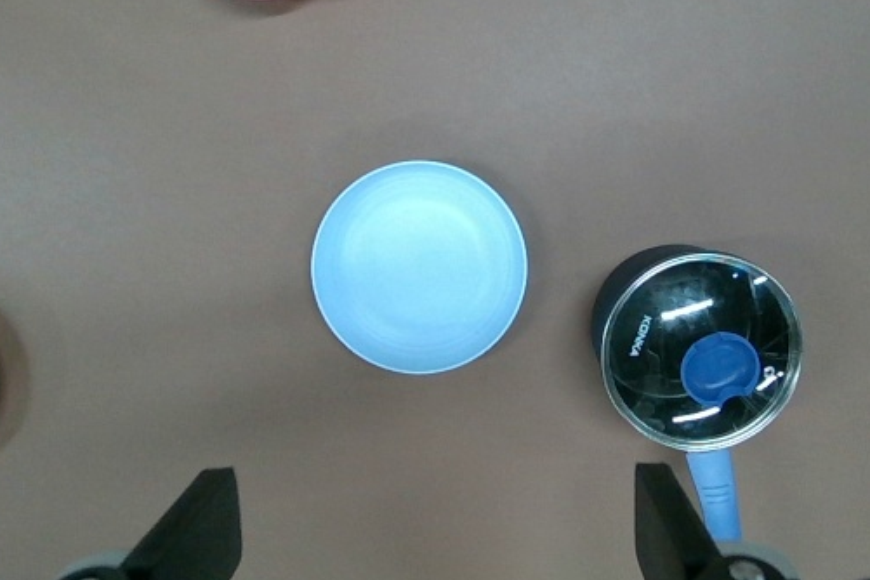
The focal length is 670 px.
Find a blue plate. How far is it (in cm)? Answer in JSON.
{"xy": [419, 264], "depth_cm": 63.2}
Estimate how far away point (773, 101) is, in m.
0.627
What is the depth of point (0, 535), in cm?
67.2
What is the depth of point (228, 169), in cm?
63.5
